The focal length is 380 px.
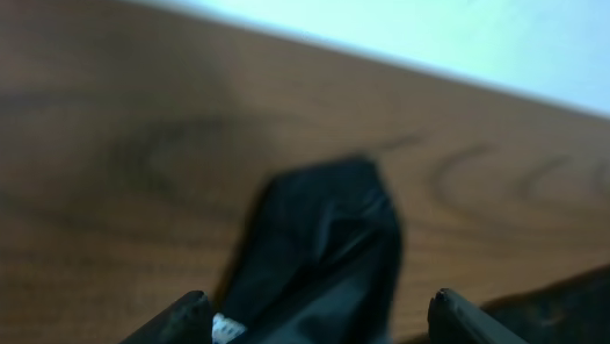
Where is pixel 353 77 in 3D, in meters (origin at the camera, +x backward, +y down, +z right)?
(-0.287, -0.072, 0.037)

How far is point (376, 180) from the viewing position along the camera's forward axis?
26.1cm

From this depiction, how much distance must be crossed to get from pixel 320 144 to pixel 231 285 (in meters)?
0.107

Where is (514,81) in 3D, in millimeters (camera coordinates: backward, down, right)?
(-367, -90, 210)

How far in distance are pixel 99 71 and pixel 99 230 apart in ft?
0.283

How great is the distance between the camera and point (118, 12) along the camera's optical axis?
222mm

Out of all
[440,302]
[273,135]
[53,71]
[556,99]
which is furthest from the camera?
[556,99]

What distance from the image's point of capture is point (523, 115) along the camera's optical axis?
376mm

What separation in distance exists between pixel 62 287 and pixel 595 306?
40.7 cm

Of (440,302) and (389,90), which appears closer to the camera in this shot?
(440,302)

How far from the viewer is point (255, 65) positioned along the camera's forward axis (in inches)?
9.91

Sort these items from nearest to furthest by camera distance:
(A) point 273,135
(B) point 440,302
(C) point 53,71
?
(B) point 440,302
(C) point 53,71
(A) point 273,135

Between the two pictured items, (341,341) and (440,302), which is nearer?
(440,302)

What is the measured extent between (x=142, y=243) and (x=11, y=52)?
0.113 metres

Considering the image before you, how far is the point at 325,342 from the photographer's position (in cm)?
20.5

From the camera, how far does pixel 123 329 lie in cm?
17.0

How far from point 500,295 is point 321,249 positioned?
156 mm

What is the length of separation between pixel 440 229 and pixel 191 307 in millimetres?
228

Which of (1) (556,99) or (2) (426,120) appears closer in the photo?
(2) (426,120)

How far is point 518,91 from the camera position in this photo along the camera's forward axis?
0.384 metres

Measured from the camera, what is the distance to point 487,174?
0.319 metres

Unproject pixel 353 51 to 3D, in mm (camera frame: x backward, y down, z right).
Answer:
(-296, -94, 38)

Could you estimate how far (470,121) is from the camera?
1.094 ft
